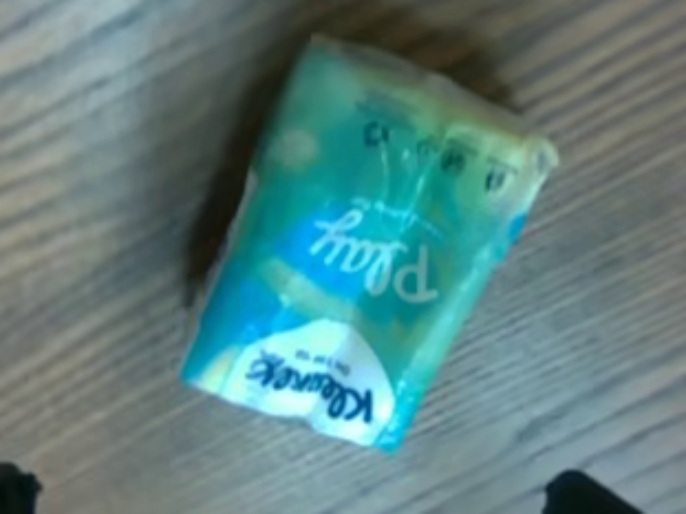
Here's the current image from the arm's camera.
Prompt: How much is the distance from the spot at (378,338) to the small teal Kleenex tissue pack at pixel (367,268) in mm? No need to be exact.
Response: 15

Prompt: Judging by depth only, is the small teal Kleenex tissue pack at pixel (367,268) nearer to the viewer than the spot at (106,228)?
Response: Yes.

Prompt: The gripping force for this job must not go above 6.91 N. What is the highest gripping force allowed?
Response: 6.91 N

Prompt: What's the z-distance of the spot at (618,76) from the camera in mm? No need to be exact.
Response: 152

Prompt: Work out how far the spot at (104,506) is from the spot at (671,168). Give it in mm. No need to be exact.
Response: 165

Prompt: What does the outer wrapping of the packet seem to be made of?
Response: It seems to be made of thin, shiny plastic film.

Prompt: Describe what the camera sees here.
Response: A teal and blue Kleenex pack lies on a grey-brown surface with a wood grain, and its printing appears upside down. Two dark tips, likely the gripper's fingers, show at the bottom corners. The picture is somewhat blurry.

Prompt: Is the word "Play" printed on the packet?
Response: Yes, "Play" is printed on it in white script.

